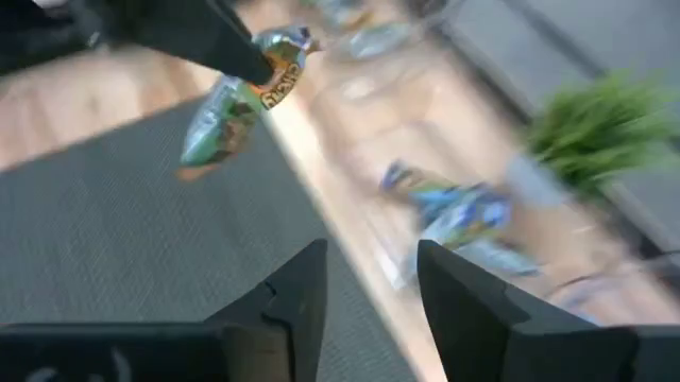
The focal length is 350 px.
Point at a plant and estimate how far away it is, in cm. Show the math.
Location: (600, 128)
Opposite edges: (576, 90), (623, 169)
Size in the image = sqrt((623 - 576)^2 + (169 - 90)^2) = 92 px
True size: about 7.7 cm
Depth = focal length * true size / size in the image = 350 * 7.7 / 92 = 29.3 cm
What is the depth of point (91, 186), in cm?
38.0
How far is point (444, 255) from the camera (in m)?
0.09
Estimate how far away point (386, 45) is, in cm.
49.3
